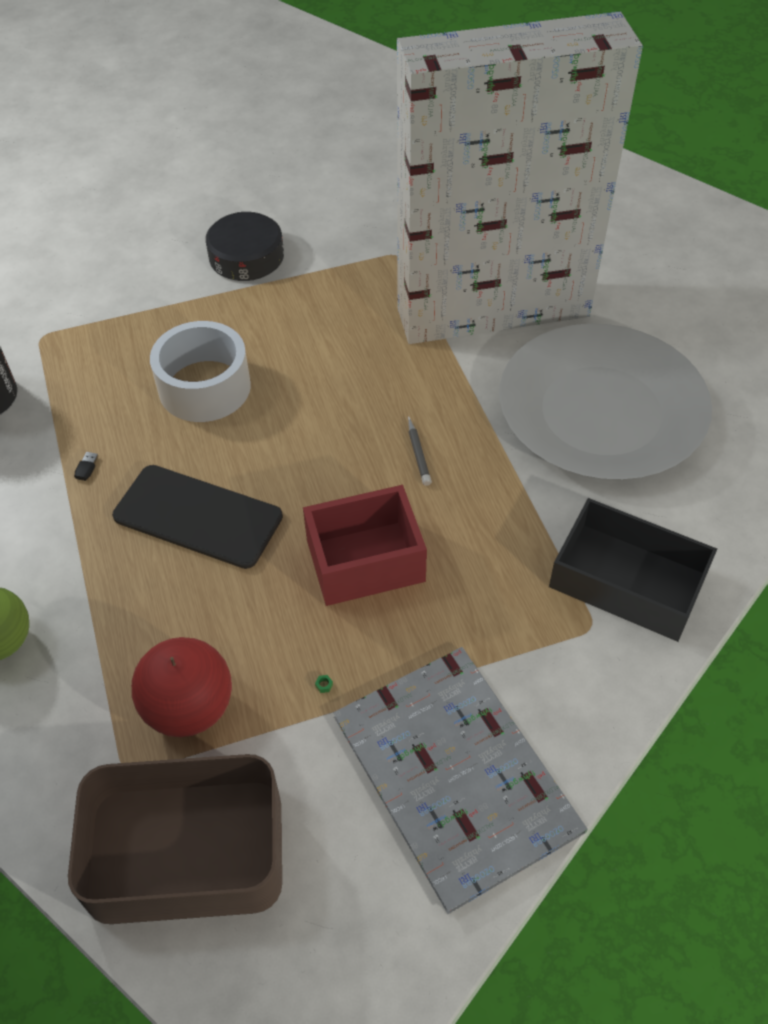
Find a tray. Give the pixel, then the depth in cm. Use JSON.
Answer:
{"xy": [632, 568], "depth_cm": 93.2}

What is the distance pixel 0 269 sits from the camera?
1187mm

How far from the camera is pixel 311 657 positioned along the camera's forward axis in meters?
0.887

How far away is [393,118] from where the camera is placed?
1.353 metres

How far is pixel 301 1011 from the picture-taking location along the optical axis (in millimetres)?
723

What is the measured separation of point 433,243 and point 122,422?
13.88 inches

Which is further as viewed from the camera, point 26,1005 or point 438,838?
point 26,1005

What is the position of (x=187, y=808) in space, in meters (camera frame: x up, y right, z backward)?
(-0.227, -0.151, -0.807)

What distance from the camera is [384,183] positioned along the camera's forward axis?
1.272m

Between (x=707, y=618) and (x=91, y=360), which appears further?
(x=91, y=360)

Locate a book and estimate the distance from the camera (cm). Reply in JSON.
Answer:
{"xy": [458, 778], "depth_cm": 81.2}

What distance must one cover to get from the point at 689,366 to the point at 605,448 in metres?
0.131

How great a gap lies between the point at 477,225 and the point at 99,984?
1.143 metres

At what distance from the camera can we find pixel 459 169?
945 millimetres

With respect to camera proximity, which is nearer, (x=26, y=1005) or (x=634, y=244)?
(x=634, y=244)

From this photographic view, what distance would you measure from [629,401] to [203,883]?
60.5 cm

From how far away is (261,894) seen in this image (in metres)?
0.735

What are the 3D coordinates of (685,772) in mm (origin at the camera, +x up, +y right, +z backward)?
(-404, 468, -1633)

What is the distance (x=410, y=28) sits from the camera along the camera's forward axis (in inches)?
115.89
